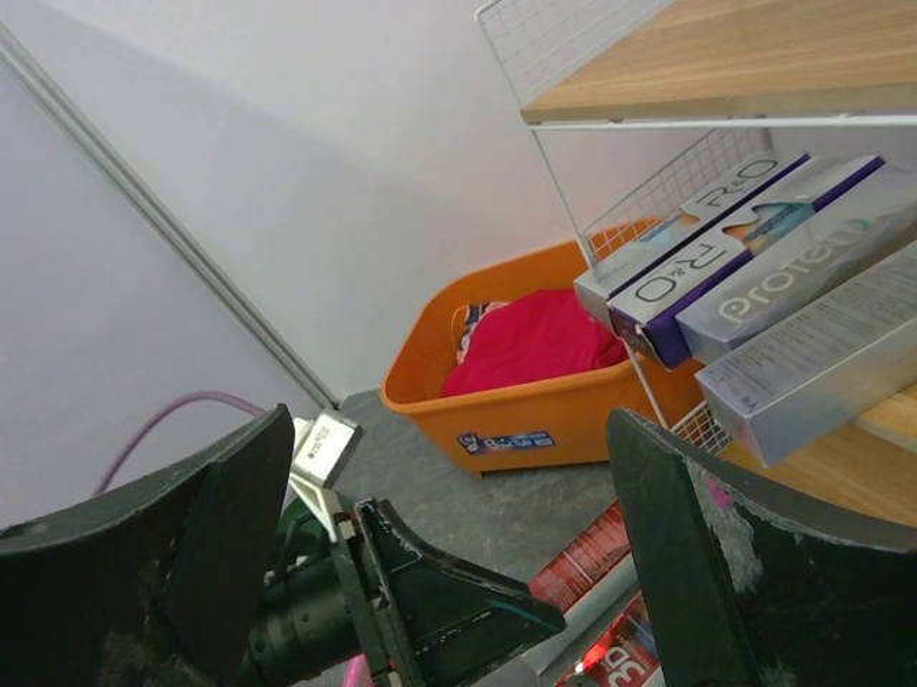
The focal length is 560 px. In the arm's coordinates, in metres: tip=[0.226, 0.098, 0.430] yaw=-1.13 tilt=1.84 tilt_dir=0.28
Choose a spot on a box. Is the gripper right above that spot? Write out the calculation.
Box: at (841, 354)
Spot straight below the gripper: (623, 648)
Gap right in the picture ≈ 0.134 m
Gap up in the picture ≈ 0.097 m
Picture right, in the arm's axes = (cos(yaw), sin(yaw)) = (cos(-1.13), sin(-1.13)) = (0.427, -0.904)
Picture up, in the arm's axes = (-sin(yaw), cos(yaw)) = (0.904, 0.427)
Move = gap right × picture right + gap up × picture up = 0.134 × (0.427, -0.904) + 0.097 × (0.904, 0.427) = (0.145, -0.080) m
Goal = tip + move = (0.226, 0.098) + (0.145, -0.080) = (0.371, 0.018) m
Length of the move = √(0.145² + (-0.080)²) = 0.166 m
Lined up (within 0.02 m)? 0.166 ≥ 0.02, so no
